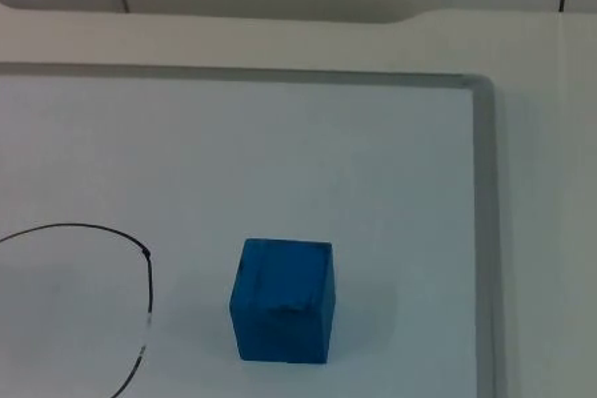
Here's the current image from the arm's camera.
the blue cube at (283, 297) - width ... 2.3 in.
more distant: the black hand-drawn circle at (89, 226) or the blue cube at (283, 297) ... The black hand-drawn circle.
